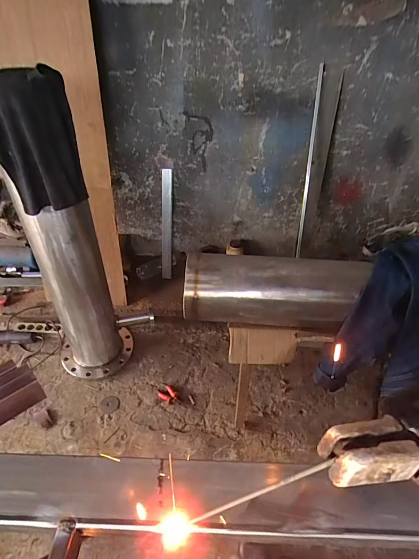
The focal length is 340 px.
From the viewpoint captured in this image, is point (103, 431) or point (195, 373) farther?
point (195, 373)

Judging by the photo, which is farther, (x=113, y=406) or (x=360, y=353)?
(x=113, y=406)

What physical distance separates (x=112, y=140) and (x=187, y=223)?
2.017ft

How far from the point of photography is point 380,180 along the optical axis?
6.002 ft

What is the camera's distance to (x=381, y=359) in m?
0.986

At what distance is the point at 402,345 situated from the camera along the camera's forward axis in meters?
0.965

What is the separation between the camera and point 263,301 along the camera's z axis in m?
1.016

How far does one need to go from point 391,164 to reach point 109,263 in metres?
1.524

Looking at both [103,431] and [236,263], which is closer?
[236,263]

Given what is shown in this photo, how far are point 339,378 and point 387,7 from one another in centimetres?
134.4

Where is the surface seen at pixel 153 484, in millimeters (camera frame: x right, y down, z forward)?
(-47, 173, 275)

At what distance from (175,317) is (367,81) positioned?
4.538 feet

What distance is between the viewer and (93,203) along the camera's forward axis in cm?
157.7

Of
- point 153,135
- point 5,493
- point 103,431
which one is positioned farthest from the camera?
point 153,135

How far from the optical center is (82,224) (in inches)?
44.27

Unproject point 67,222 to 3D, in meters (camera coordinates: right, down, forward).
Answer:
(-0.452, -0.181, 1.053)

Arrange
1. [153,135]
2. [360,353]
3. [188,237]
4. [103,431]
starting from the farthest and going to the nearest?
1. [188,237]
2. [153,135]
3. [103,431]
4. [360,353]

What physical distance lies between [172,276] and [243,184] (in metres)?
0.673

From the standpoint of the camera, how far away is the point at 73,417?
1.332 meters

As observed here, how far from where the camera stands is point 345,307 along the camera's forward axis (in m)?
1.020

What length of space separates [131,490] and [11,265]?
213.5 cm

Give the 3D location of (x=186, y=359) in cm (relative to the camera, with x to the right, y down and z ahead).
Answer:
(-11.3, 38.1, 158.7)

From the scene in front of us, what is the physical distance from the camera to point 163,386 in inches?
57.02
